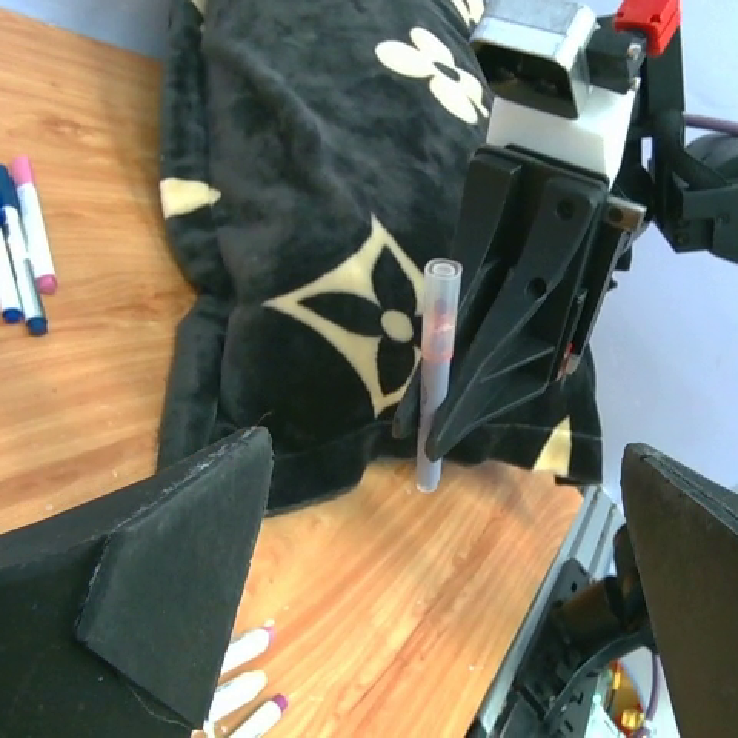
Along the approach axis only, how far from the fingertips to the translucent pen cap near x=442, y=275 (meters)? A rough figure will do.
=> 0.08 m
How far ahead along the tool axis is the frosted marker near x=39, y=246 from the TCP (meters)? A rough figure will do.
=> 0.22 m
What's the forward offset of the black flowered blanket near x=322, y=126 from the fingertips along the tool axis (meters)? A rough figure will do.
=> 0.35 m
The gripper needs to line up with the black flowered blanket near x=322, y=126; what side-to-side move does that take (meters)? A rough figure will do.
=> Left by 0.10 m
is the gripper right of the frosted marker near x=39, y=246
=> Yes
